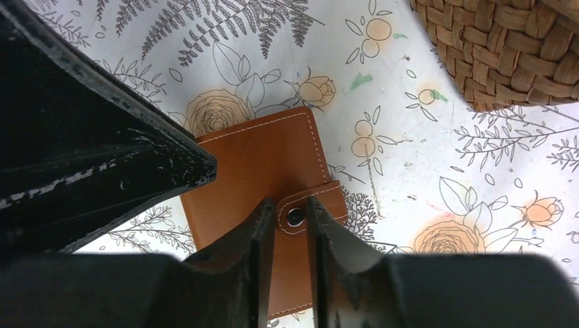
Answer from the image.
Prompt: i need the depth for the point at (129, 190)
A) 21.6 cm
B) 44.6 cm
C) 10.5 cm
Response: C

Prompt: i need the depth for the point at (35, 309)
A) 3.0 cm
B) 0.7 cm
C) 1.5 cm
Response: A

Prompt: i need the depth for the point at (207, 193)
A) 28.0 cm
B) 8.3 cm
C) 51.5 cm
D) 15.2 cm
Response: D

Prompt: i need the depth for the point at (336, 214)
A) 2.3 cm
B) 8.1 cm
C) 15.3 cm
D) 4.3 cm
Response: C

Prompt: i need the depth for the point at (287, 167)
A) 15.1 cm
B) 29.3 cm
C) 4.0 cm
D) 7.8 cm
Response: A

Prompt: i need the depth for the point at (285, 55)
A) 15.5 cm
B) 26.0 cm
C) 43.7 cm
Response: A

